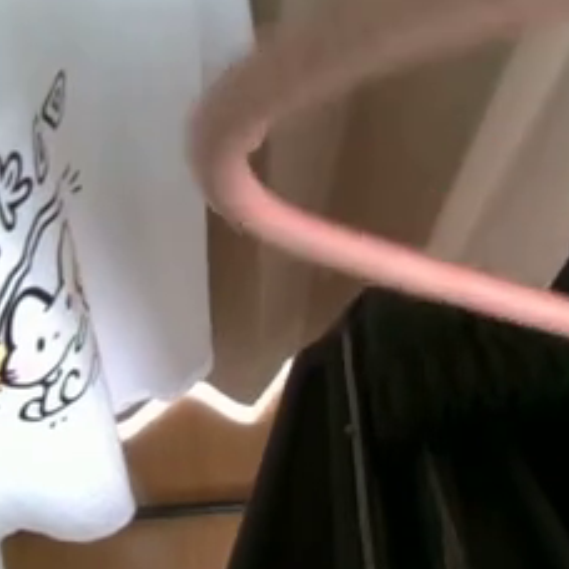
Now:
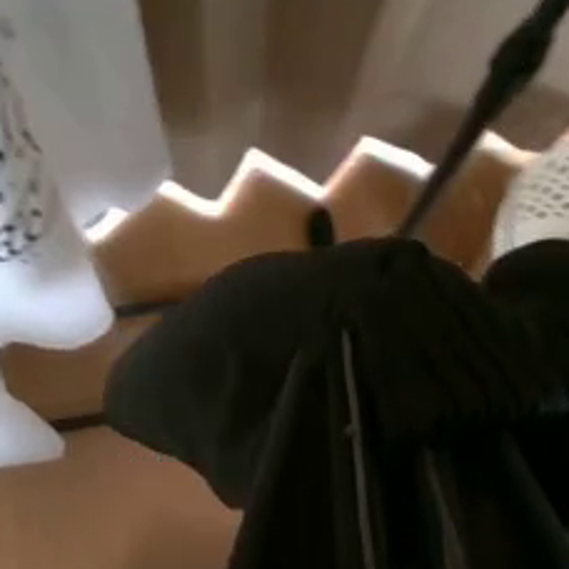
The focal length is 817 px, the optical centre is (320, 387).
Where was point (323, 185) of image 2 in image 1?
hidden
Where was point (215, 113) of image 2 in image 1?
[261, 328]
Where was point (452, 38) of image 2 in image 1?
[500, 263]
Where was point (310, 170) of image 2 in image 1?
hidden
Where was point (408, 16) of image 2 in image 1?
[457, 239]
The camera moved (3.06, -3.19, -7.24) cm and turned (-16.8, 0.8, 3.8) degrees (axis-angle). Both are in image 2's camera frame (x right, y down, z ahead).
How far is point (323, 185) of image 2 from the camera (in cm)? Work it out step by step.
In image 1: hidden, so can't triangulate
Estimated depth ≈ 140.5 cm
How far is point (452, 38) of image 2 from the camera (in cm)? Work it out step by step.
In image 1: (500, 263)
Lens distortion: small
Corrected for the turn = (500, 263) rotated by (16.8, -0.8, -3.8) degrees = (487, -13)
Parallax in y = -13 − 38 = -51 px
Pixels from centre = -13 − 387 = -400 px
Depth = (focal length × move down − pixels from centre × move ahead) / parallax = (817 × (-3.19) − (-400) × (-7.24)) / (-51) = (-2606.23 − 2896) / (-51) = -5502.23 / (-51) = 107.9 cm
